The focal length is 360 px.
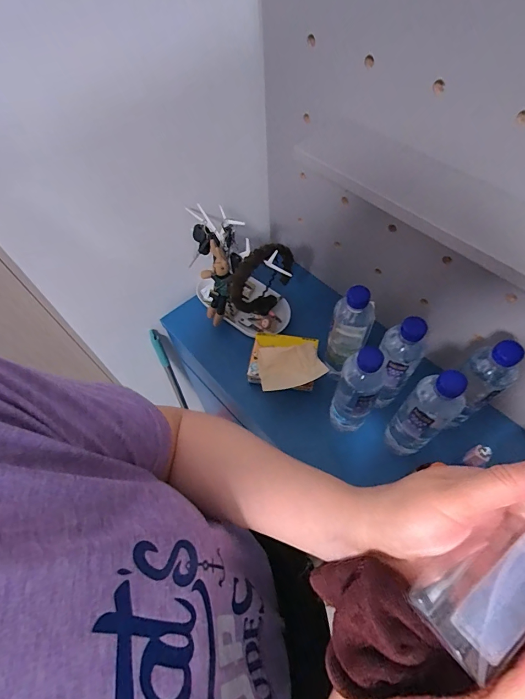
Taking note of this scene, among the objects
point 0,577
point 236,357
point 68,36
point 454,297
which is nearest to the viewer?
point 0,577

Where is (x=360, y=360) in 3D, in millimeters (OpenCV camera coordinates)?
(128, 14, 471)

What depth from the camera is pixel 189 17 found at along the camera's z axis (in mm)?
326

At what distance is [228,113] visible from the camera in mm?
559

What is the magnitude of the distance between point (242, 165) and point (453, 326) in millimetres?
499

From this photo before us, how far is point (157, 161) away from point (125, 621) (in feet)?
1.980

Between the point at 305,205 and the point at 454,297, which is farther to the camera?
the point at 305,205

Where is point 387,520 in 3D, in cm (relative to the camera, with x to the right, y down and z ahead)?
(7.5, 10.2, 21.4)

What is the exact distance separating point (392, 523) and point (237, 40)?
560 millimetres

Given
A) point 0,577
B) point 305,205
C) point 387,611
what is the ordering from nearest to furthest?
1. point 0,577
2. point 387,611
3. point 305,205

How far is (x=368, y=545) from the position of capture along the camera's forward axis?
22.3cm

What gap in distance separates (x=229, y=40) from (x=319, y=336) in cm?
46.4

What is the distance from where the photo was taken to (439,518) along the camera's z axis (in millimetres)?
202

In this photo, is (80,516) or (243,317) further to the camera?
(243,317)

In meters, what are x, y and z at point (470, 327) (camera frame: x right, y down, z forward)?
(0.346, -0.037, 0.597)

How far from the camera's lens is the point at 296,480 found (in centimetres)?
28.5

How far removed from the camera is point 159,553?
224mm

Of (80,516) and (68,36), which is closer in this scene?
(80,516)

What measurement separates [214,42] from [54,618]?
1.733 feet

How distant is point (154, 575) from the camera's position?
21.5 cm

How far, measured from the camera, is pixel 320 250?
0.778 metres

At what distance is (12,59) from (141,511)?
375 millimetres

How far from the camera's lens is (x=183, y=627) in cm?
21.5
